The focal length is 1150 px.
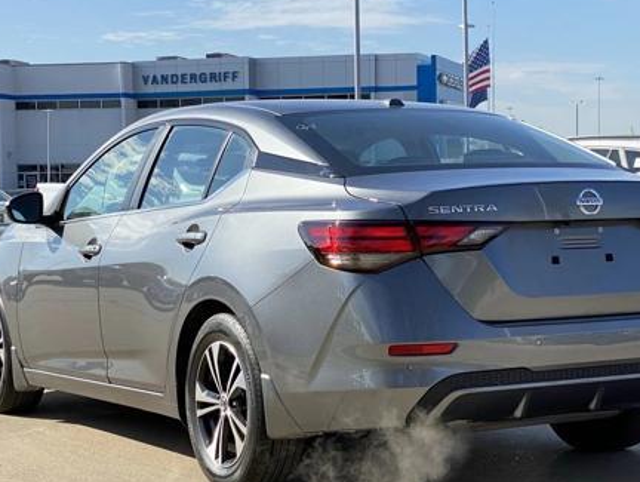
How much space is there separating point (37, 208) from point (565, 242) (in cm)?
320

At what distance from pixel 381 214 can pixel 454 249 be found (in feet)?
0.96

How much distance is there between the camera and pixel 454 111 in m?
5.54

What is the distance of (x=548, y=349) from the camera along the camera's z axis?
13.7ft

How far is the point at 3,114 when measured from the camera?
74651 millimetres

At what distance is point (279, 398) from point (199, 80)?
225ft

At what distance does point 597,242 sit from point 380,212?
0.88 meters

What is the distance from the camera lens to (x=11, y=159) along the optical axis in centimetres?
7566

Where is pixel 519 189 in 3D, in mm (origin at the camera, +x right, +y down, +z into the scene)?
(743, -194, 4268)

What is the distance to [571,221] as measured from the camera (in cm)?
430

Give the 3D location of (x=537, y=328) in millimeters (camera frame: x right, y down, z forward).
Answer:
(798, 321, 4187)

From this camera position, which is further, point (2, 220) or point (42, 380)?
point (2, 220)

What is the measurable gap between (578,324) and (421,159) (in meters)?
1.00

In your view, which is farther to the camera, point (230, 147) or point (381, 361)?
point (230, 147)

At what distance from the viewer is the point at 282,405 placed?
433cm

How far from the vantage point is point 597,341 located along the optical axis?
4252 millimetres

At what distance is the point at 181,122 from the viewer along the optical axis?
219 inches

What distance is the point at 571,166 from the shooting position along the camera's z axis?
4803 millimetres

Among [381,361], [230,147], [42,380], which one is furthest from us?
[42,380]

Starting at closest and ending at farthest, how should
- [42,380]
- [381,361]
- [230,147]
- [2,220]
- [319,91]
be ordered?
[381,361]
[230,147]
[42,380]
[2,220]
[319,91]

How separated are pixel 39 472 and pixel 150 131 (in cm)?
175

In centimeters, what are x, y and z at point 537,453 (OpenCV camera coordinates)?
(106, 104, 555)

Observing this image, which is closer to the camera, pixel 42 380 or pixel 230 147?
pixel 230 147
